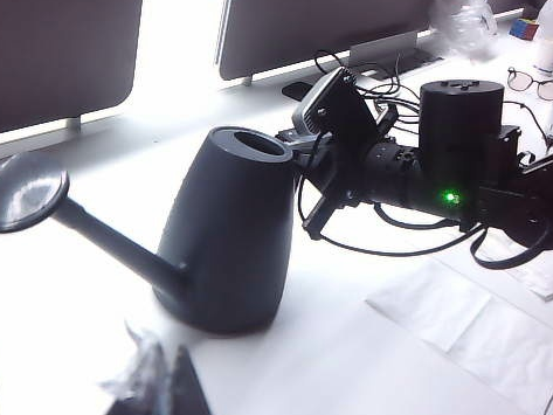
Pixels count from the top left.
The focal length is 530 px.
Q1. Horizontal alignment with the watering can at pixel column 227, row 221 requires moving which way, left or right?
A1. Right

Q2. Report the distance the watering can at pixel column 227, row 221 lies ahead of the fingertips along the gripper's heading. No need to be exact.
A2. 31 cm

